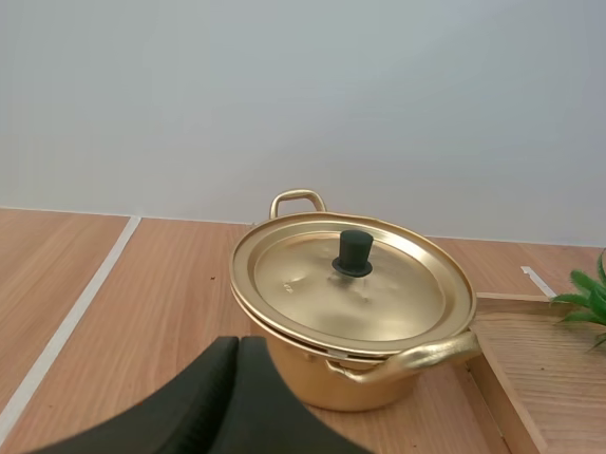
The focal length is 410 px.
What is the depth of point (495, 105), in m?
0.425
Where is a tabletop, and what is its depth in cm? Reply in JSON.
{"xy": [57, 336], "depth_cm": 31.5}
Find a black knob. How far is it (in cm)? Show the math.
Location: (353, 253)
Edge pixels: (351, 277), (353, 229)
Apparent size = √((353 − 351)² + (277 − 229)²) = 48 px
Physical size ≈ 3.3 cm
Depth = focal length × physical size / apparent size = 410 × 3.3 / 48 = 28.2 cm
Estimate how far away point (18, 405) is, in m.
0.260
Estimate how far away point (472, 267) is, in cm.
45.1
